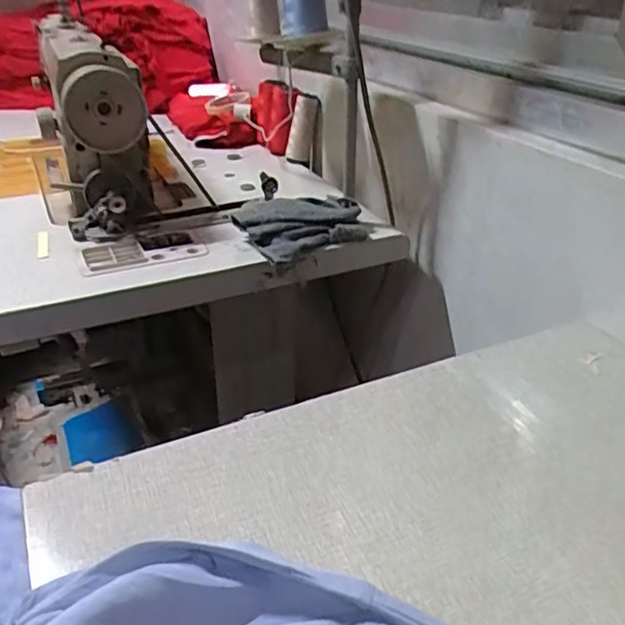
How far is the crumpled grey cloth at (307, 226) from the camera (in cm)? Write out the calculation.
Opposite edges: (247, 238), (359, 205)
True size ≈ 14.9 cm
Size in the image = √((359 - 247)² + (238 - 205)²) = 117 px
Focal length ≈ 610 px
Depth = focal length × true size / size in the image = 610 × 14.9 / 117 = 77.7 cm
